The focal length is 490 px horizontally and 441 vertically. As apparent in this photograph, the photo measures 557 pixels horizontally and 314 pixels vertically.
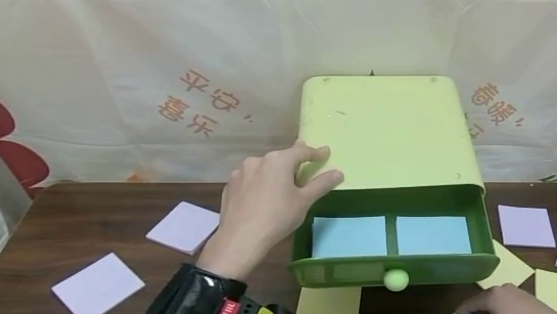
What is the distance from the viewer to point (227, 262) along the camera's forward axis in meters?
0.391

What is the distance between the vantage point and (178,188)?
79.2 centimetres

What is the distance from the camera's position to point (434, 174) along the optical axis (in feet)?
1.578

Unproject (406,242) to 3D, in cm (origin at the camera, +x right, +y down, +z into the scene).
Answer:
(23.1, 17.5, 86.8)

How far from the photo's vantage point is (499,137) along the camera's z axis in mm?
669

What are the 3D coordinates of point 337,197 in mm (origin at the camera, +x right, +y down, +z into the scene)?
(63, 49, 527)

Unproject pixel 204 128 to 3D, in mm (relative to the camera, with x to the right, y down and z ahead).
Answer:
(-95, -43, 711)

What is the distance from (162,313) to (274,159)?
0.159 m

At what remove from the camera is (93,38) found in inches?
23.96

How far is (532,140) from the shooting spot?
66.4 centimetres

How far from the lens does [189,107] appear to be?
684 mm

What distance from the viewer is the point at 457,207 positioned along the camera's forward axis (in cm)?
49.6

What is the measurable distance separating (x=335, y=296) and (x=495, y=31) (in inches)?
16.39

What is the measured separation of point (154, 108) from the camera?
2.254 feet
